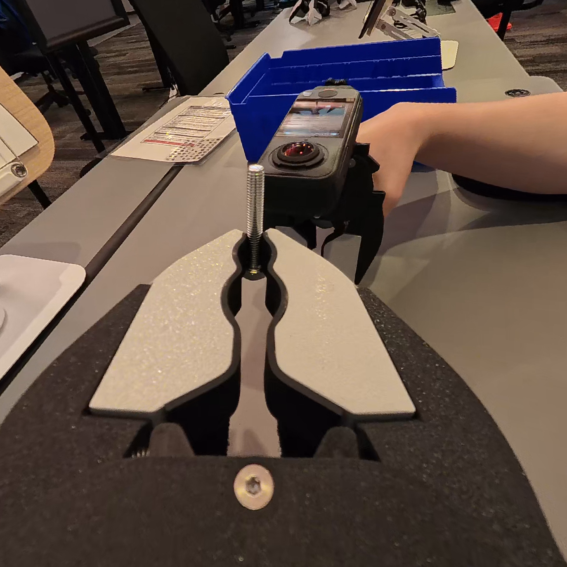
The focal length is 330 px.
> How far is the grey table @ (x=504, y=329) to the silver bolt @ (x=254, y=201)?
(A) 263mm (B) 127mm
A
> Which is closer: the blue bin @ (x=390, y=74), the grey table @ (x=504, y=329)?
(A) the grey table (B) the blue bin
A
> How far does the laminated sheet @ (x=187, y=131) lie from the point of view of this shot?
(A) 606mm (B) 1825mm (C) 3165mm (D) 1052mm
A
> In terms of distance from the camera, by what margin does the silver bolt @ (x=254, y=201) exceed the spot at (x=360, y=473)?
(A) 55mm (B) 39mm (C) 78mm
A
